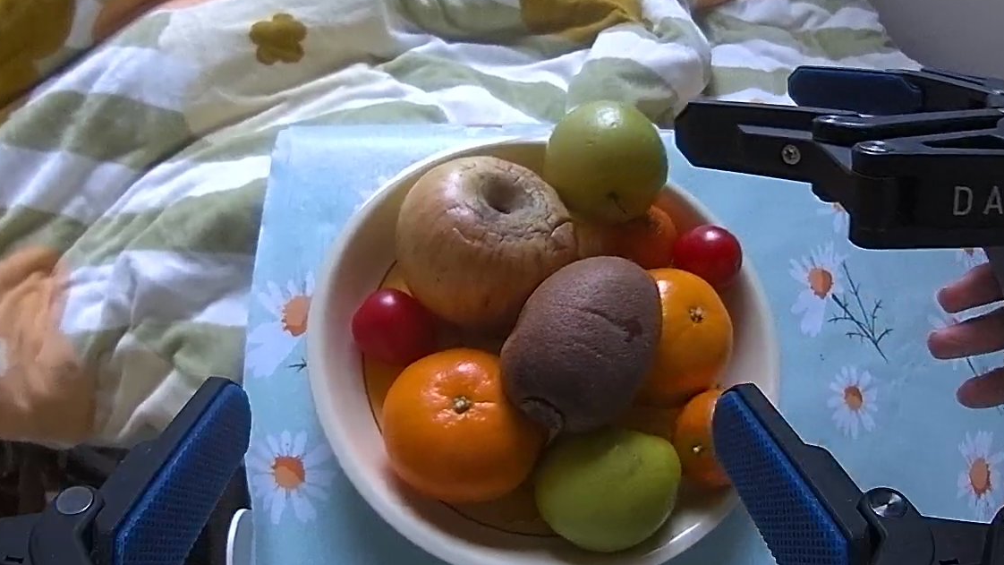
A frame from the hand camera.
If the kiwi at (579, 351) and the tomato at (395, 330) swapped places, which one would move leftward in the picture, the kiwi or the tomato at (395, 330)?
the kiwi
Someone told to hand over the right one of the kiwi and the tomato at (395, 330), as seen in this photo, gives the kiwi. Was that wrong?
no
